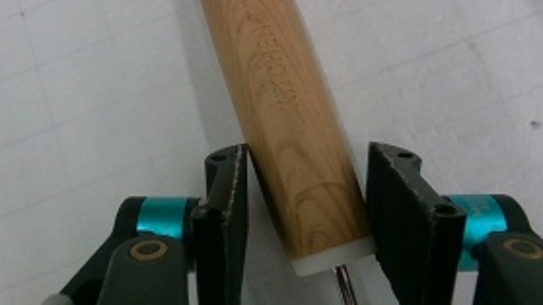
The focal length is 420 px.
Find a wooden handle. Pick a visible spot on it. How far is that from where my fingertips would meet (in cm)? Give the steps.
Where the fingertips would meet: pixel (297, 187), depth ≈ 11.2 cm
Wooden handle: pixel (283, 107), depth ≈ 9.7 cm
Forward = object depth − fingertip depth = 9.7 − 11.2 = -1.5 cm
Right of the fingertips ≈ -0.4 cm
Down from the fingertips ≈ -1.9 cm
Total distance = √(forward² + right² + down²) = √((-1.5)² + (-0.4)² + (-1.9)²) = 2.5 cm
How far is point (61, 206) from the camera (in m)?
0.12
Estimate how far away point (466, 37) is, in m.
0.12
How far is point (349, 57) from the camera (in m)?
0.12
